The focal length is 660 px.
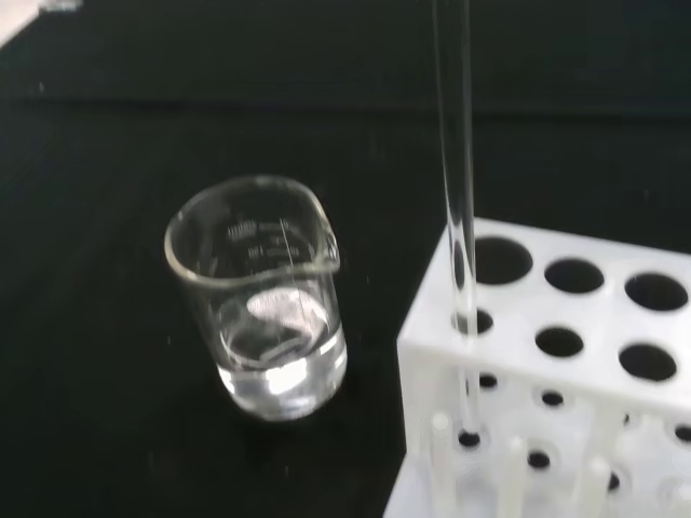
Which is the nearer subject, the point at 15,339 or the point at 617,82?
the point at 15,339

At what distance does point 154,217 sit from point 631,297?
12.15 inches

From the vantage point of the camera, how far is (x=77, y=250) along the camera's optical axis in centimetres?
42.8

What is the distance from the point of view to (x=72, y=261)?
16.59 inches

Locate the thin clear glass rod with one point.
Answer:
(457,215)

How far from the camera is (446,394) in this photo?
0.26m

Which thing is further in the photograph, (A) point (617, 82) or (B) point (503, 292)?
(A) point (617, 82)

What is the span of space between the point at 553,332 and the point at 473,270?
0.04m

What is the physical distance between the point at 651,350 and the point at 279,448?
0.17 m

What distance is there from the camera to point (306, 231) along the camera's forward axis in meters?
0.30

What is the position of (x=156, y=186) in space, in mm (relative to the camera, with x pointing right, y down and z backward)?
(-136, -52, -467)

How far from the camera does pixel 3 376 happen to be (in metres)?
0.36

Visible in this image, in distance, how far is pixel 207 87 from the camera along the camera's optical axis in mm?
553

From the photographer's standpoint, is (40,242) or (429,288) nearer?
(429,288)

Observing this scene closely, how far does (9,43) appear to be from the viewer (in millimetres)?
662

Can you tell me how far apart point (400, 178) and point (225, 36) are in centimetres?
27.5

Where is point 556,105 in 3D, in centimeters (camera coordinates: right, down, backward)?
(15.0, -11.2, -47.8)

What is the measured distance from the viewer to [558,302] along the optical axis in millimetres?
242
